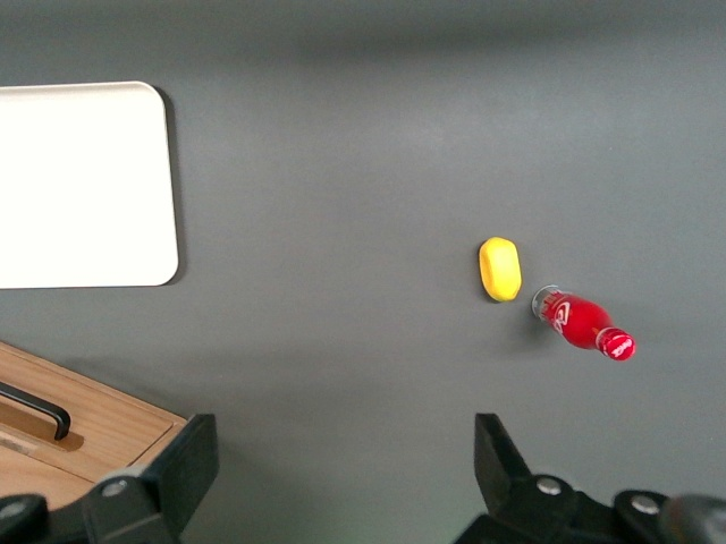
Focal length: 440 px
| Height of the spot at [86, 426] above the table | 86 mm |
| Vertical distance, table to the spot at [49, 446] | 131 mm |
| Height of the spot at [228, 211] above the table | 0 mm |
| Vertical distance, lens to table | 584 mm |
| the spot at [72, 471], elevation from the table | 146 mm |
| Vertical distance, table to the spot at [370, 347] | 0 mm |
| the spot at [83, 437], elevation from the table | 103 mm |
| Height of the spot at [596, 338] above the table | 158 mm |
